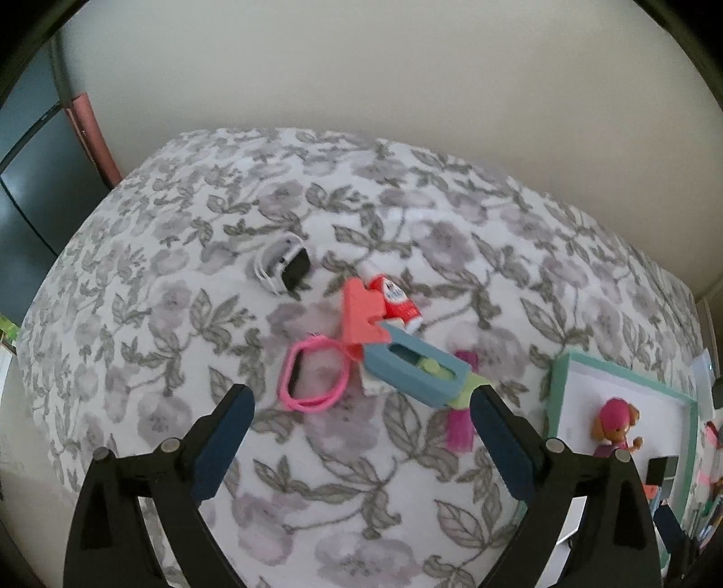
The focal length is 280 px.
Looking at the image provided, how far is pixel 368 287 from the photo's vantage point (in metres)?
0.239

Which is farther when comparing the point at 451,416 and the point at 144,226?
the point at 144,226

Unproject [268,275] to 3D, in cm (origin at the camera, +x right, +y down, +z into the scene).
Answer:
(-8.6, -3.3, 24.8)

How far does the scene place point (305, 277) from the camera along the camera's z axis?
0.855ft

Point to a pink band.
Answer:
(312,378)

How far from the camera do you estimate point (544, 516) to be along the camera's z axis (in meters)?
0.040

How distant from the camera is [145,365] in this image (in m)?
0.217

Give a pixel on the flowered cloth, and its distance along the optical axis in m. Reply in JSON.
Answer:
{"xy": [181, 317], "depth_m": 0.243}

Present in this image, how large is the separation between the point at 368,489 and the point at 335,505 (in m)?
0.027

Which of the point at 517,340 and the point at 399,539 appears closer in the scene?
the point at 399,539

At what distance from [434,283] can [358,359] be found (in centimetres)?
11.2

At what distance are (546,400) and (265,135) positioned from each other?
58.1cm

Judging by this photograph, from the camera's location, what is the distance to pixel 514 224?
11.46 inches

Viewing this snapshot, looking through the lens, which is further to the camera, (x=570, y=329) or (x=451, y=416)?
(x=570, y=329)

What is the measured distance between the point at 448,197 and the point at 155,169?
0.588 m

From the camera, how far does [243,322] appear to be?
0.239m

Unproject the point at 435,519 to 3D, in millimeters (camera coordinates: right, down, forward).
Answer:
(55, 153, 157)

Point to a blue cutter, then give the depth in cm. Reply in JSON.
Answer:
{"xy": [418, 373], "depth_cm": 16.4}

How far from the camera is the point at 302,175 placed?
34.6 cm

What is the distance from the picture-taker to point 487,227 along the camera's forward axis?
0.287m
